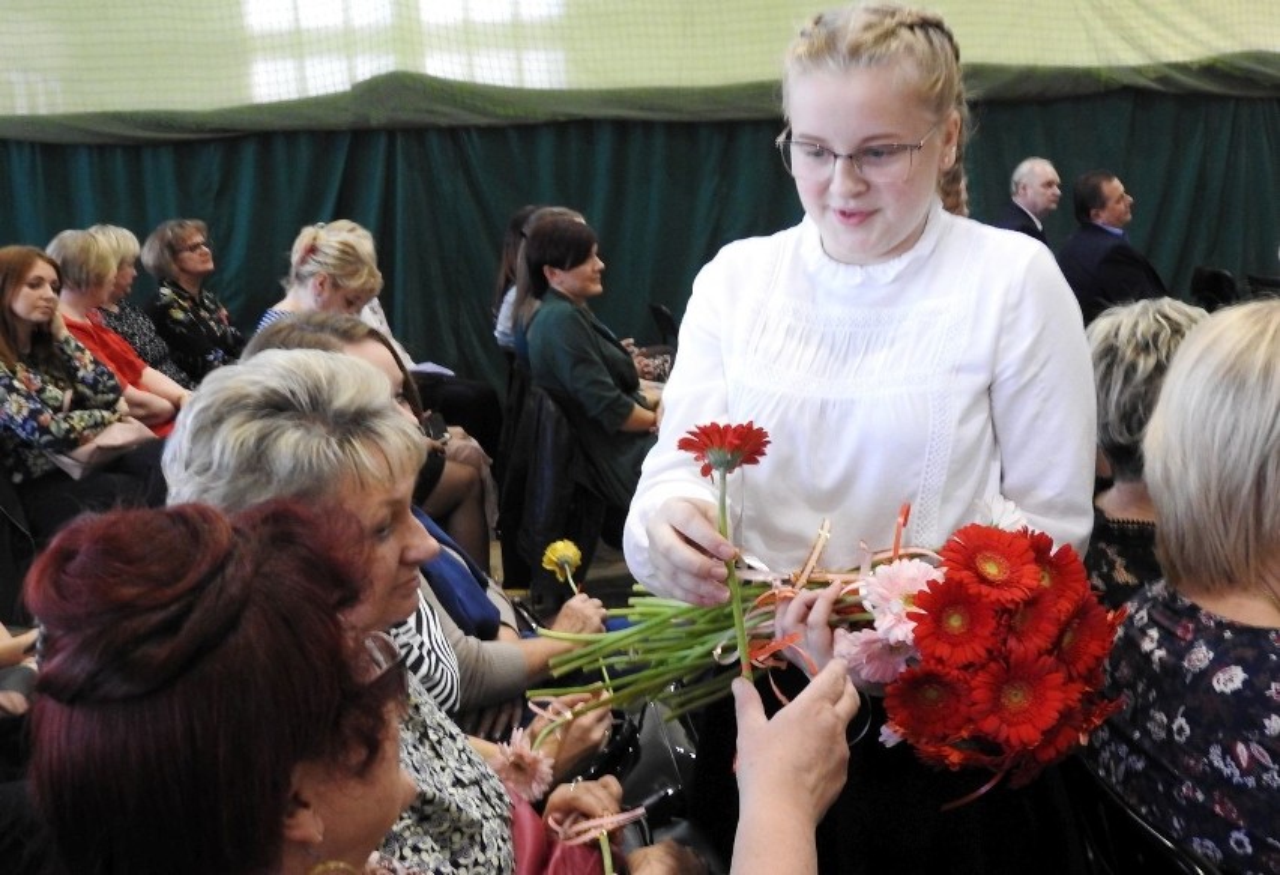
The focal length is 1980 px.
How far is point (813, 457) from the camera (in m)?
2.318
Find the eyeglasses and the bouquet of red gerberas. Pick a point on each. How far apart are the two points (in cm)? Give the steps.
Eyeglasses: pixel (861, 160), depth ≈ 227.8 cm
Bouquet of red gerberas: pixel (896, 635), depth ≈ 204.9 cm
Offset in the image plane ≈ 52.4 cm
Depth offset = 227.8 - 204.9 = 22.9 cm
Total distance = sqrt(offset in the image plane^2 + depth offset^2) = sqrt(52.4^2 + 22.9^2) = 57.2 cm
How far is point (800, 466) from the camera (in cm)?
232.0
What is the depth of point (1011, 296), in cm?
225.7
